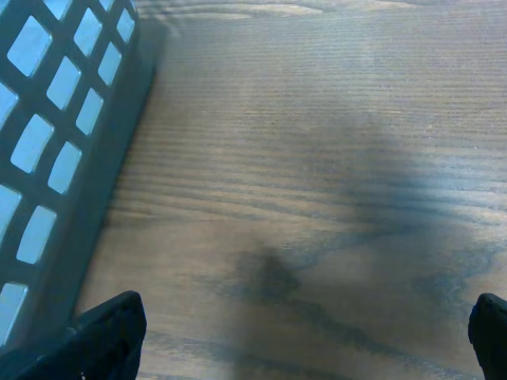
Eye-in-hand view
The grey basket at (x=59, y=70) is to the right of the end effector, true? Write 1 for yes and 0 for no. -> 0
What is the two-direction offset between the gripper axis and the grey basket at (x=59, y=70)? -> Move the gripper 117 millimeters left and 52 millimeters up.
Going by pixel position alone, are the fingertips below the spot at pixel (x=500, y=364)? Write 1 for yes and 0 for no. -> 0.
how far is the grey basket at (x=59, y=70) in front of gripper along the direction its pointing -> Around 101 millimeters to go.
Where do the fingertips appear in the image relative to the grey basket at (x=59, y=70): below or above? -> The fingertips appear below the grey basket at (x=59, y=70) in the image.
